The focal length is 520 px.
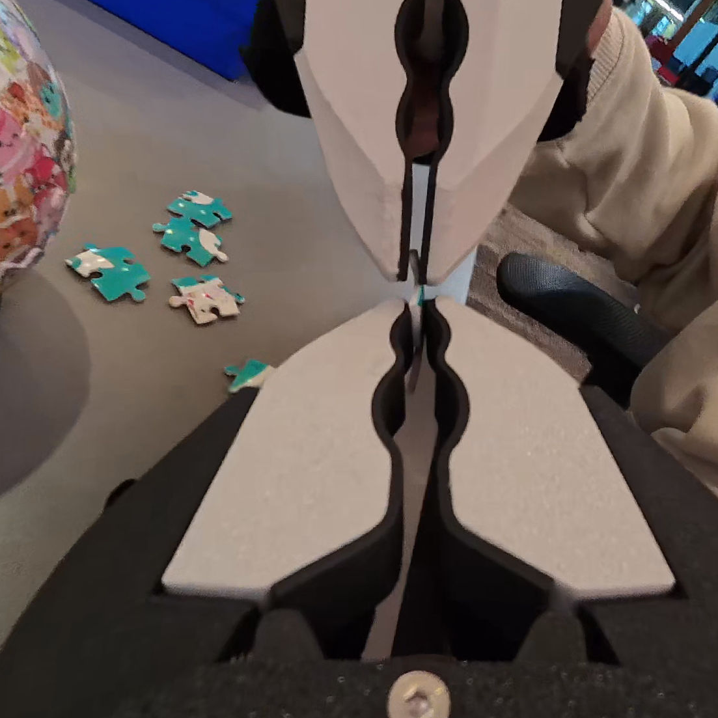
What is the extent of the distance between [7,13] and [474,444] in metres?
0.174

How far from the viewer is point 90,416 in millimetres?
217

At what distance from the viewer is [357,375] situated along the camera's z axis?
98 mm

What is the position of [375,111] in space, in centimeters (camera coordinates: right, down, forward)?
(0.5, -5.5, 11.5)

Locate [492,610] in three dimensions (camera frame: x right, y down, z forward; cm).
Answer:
(1.9, 3.4, 7.1)

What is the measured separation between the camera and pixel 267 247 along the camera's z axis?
334 mm

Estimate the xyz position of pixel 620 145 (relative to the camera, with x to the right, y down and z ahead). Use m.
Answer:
(0.152, -0.122, 0.278)

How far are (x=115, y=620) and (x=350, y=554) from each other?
0.089 feet

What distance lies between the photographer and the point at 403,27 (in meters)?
0.122

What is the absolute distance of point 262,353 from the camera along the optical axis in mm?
274

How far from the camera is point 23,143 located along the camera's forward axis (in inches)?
6.14

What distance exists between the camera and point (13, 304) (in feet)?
0.772

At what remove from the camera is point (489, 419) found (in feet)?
0.282

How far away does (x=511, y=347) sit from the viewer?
0.335ft
